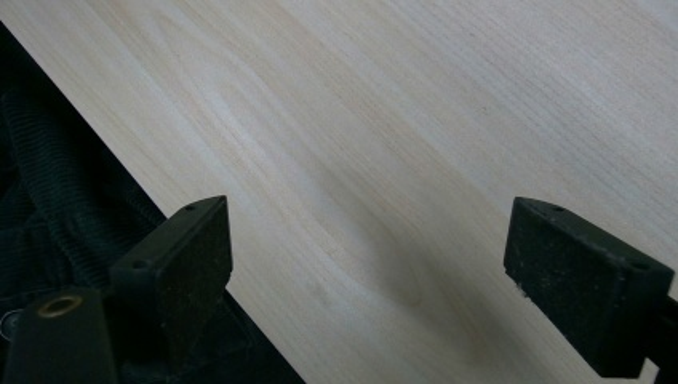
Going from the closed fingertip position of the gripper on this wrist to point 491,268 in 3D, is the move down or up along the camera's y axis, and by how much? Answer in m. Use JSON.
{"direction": "down", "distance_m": 0.020}

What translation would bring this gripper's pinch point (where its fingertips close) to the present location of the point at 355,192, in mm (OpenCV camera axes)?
(-2, -8, 29)

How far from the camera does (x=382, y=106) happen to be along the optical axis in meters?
0.137

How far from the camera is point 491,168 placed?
0.129 meters

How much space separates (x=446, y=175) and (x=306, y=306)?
0.260ft

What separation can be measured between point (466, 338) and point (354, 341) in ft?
0.145

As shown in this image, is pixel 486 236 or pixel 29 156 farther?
pixel 29 156

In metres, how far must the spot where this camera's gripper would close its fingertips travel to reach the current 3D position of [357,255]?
0.034

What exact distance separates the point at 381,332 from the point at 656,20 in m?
0.146

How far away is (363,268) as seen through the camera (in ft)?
0.464

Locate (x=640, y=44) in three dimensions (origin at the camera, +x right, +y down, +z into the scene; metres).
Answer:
(0.102, -0.050, 0.117)

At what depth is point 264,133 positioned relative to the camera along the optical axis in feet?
0.490

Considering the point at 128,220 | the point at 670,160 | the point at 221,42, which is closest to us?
the point at 670,160

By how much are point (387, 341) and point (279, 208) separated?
71mm

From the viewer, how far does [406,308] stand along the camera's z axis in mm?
138

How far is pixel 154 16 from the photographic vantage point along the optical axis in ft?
0.527

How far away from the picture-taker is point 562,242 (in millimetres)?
76

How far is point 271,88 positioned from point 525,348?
0.143 meters

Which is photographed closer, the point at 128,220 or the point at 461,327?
the point at 461,327

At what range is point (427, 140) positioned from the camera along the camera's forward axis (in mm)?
134

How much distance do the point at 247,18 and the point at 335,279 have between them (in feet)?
0.387

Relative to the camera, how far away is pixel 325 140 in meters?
0.143

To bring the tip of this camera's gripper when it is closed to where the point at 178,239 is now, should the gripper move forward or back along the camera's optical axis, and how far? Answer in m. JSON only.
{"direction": "back", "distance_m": 0.042}

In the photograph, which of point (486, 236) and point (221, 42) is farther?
point (221, 42)

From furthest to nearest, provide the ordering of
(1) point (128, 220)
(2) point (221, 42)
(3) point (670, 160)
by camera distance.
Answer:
(1) point (128, 220) → (2) point (221, 42) → (3) point (670, 160)

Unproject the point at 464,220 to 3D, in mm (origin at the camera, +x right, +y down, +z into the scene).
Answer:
(48, 10, 132)

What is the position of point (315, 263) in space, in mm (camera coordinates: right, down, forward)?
(-9, 29, 146)
